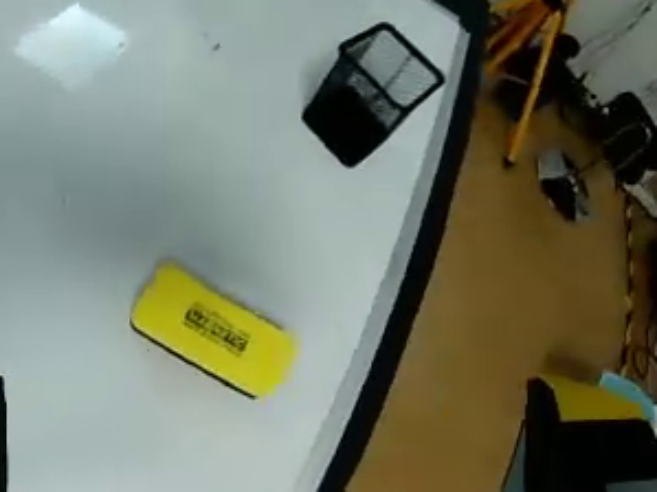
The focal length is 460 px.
Need the eraser's length. (Unit: mm)
114 millimeters
